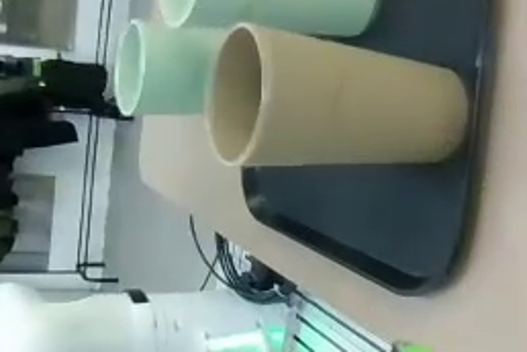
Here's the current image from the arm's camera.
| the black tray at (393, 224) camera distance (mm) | 533 |
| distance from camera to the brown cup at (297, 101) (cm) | 40.8 |
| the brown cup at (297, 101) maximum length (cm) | 16.9 |
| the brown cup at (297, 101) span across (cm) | 7.1 |
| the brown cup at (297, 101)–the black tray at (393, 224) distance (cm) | 17.7 |
